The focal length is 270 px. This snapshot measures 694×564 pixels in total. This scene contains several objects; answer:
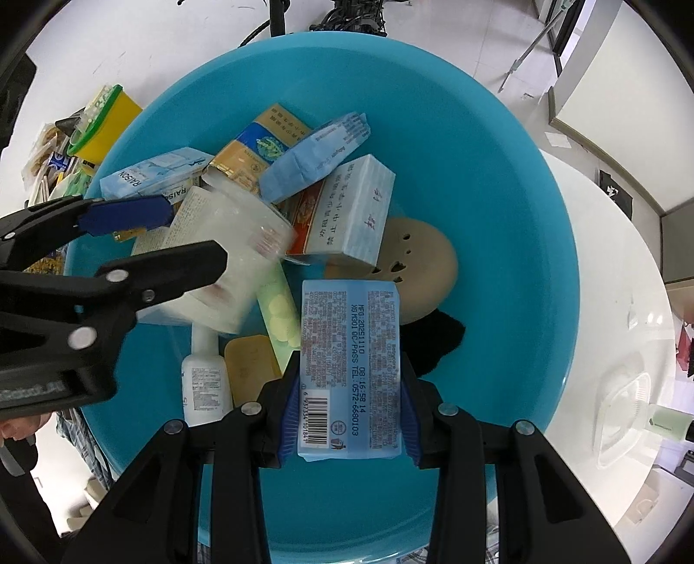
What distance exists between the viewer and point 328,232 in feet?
0.48

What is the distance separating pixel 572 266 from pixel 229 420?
146mm

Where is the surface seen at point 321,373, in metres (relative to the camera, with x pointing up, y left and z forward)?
(-0.032, 0.009, 0.100)

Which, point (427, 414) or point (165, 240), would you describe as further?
point (165, 240)

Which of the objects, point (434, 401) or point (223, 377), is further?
point (223, 377)

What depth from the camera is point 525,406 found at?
0.09 m

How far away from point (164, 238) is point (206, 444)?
16.9cm

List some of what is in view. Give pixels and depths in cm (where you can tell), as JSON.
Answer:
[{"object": "clear container", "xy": [625, 416]}, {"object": "pale blue packet", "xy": [349, 369], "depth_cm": 10.0}, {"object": "white bottle", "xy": [203, 382], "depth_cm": 16.5}, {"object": "tan disc", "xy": [416, 260], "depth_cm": 14.3}, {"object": "white table", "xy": [607, 260]}]

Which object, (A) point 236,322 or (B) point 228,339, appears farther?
(B) point 228,339

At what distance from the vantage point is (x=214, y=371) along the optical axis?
0.572ft

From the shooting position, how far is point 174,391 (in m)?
0.18

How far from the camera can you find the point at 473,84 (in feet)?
0.33

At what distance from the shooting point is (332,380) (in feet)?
0.33

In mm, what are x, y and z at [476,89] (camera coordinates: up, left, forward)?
(109, -71, 101)

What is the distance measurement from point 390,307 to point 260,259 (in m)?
0.09

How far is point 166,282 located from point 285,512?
13.3cm

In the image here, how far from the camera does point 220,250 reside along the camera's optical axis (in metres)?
0.11

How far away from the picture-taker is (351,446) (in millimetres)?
89
